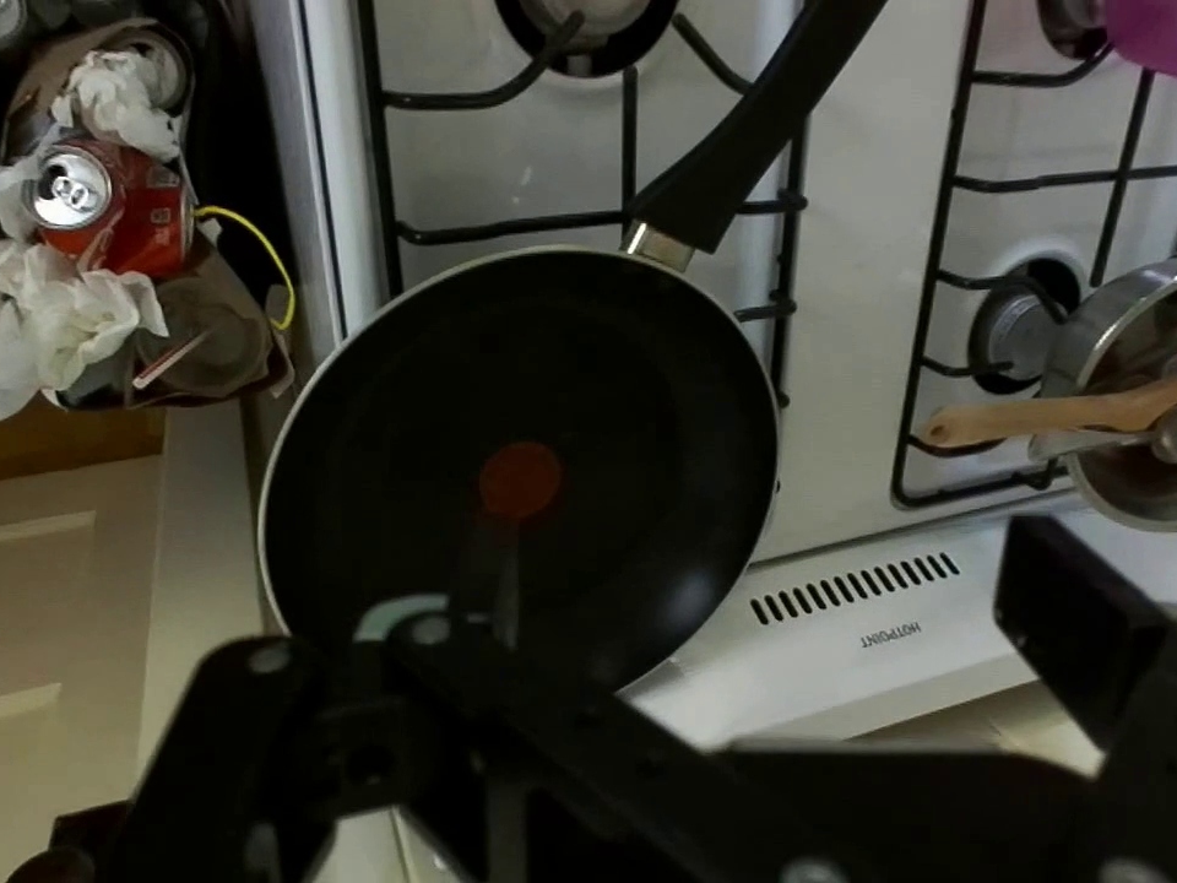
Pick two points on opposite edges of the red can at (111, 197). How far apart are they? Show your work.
Real size ≈ 8.1 cm
Edge pixels: (100, 266), (120, 145)
Size in pixels = √((120 − 100)² + (266 − 145)²) = 123 px
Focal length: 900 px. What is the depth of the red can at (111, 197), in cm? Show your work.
Distance from the camera = focal length × real size / size in pixels = 900 × 8.1 / 123 = 59.3 cm
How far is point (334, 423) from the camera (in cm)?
39.9
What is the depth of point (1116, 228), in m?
0.614
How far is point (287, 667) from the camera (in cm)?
10.6
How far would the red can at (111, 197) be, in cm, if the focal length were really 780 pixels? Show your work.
Distance from the camera = focal length × real size / size in pixels = 780 × 8.1 / 123 = 51.4 cm
